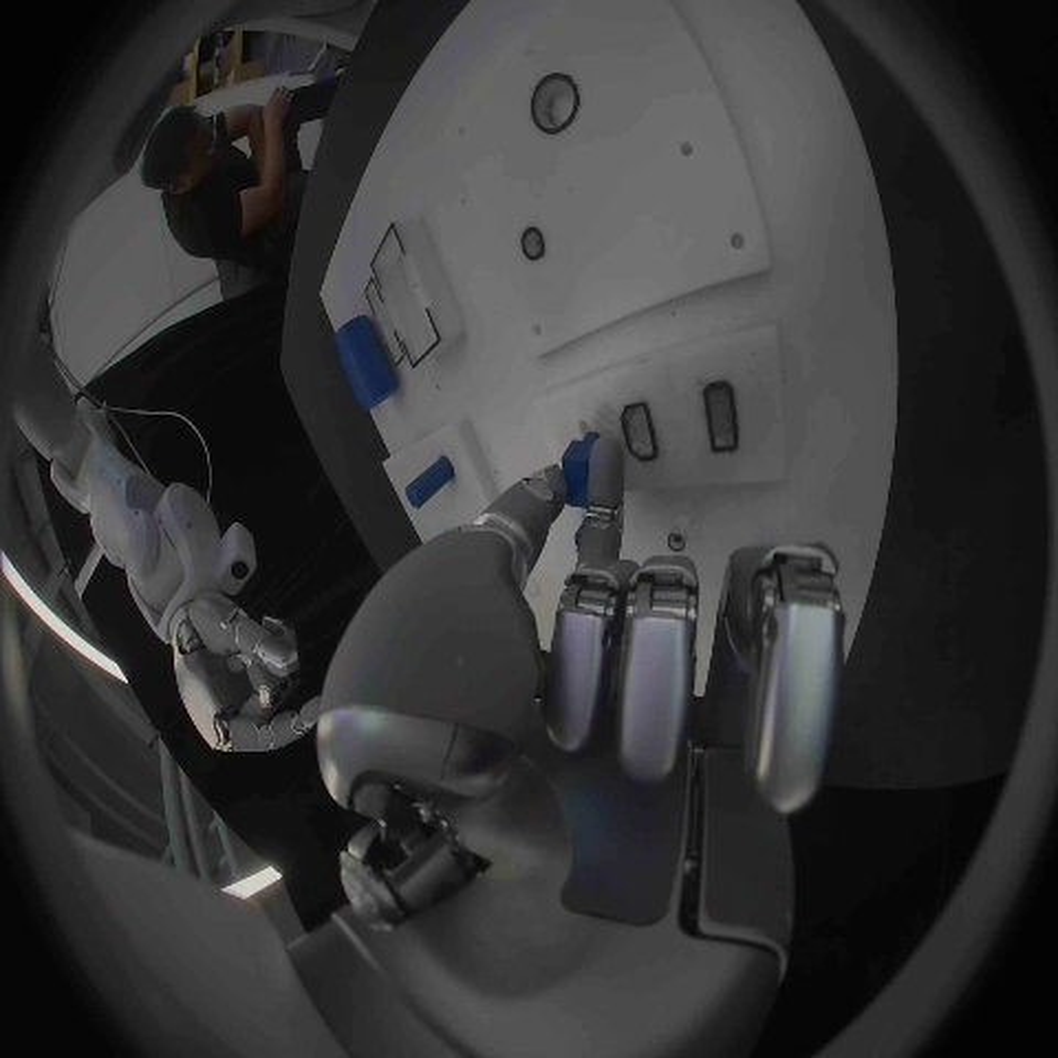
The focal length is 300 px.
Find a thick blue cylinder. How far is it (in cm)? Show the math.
Pixel: (362, 353)
Endpoints: (348, 324), (382, 400)
Apparent span = √((382 − 348)² + (400 − 324)²) = 83 px
Real span ≈ 6.0 cm
Distance from the camera = focal length × real span ÷ apparent span = 300 × 6.0 ÷ 83 = 21.7 cm
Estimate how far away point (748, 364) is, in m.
0.087
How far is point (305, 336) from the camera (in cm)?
32.3
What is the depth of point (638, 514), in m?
0.165
